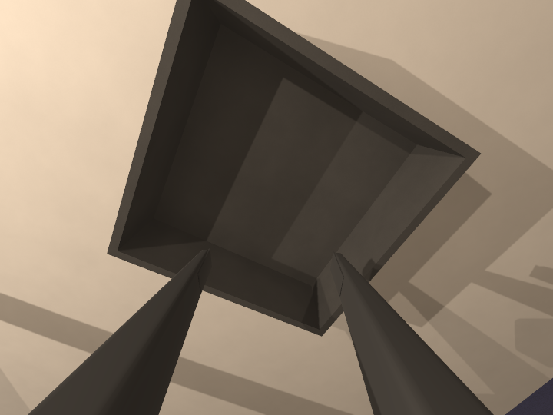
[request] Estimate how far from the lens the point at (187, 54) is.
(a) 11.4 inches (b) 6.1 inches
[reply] b
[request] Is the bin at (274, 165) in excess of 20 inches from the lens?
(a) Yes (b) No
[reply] b
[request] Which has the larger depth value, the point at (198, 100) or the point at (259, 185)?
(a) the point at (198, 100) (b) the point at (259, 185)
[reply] b
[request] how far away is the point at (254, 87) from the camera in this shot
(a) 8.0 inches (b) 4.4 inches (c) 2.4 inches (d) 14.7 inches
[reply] a
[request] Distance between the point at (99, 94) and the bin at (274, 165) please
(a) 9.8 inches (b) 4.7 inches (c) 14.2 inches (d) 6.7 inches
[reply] d
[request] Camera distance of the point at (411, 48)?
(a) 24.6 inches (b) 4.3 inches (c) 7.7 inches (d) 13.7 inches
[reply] c
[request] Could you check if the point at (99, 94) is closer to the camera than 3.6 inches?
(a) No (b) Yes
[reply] a
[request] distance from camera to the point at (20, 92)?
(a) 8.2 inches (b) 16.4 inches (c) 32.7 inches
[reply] a
